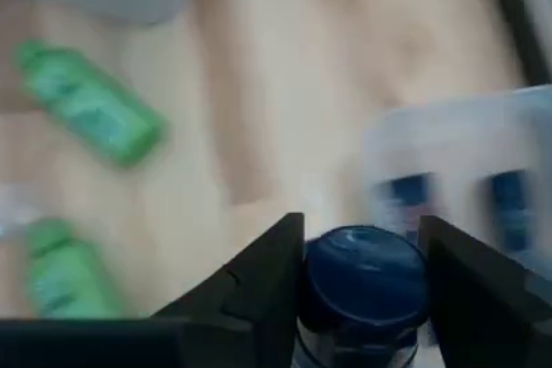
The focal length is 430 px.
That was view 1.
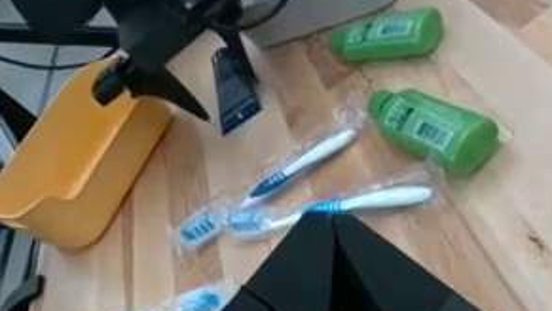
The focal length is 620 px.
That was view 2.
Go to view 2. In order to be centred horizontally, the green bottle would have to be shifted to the left.
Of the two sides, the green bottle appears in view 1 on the left.
